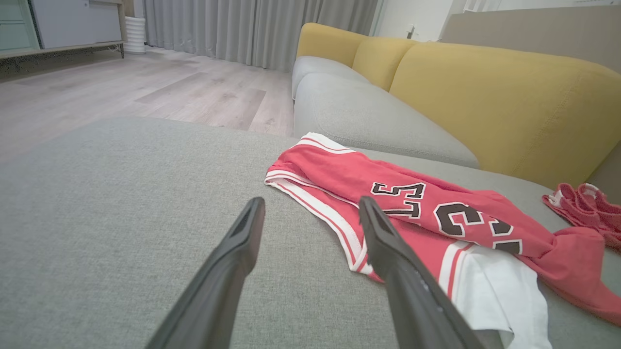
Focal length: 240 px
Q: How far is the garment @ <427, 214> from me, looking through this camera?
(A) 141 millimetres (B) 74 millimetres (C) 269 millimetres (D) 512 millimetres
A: C
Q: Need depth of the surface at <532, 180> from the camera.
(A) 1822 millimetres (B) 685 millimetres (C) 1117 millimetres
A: B
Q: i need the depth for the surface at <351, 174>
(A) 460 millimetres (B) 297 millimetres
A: B
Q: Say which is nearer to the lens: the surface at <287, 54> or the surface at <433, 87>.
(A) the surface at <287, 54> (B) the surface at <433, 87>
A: B
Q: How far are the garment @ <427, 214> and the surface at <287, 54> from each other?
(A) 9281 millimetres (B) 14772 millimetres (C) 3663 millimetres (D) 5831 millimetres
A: C
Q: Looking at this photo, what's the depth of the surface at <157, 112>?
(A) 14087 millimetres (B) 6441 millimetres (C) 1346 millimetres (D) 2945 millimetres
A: C
